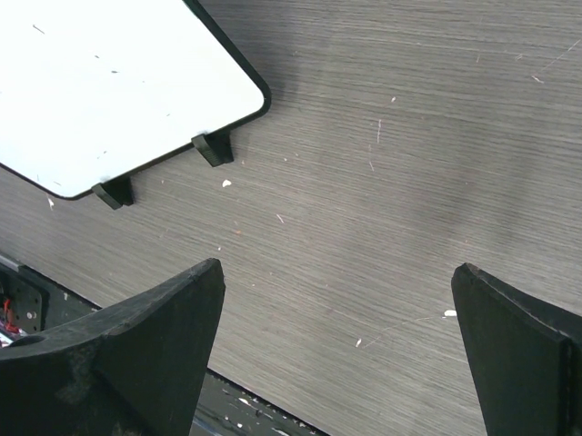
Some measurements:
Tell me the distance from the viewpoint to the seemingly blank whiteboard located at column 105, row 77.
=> 0.288 meters.
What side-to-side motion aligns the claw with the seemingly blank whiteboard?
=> Left by 0.174 meters.
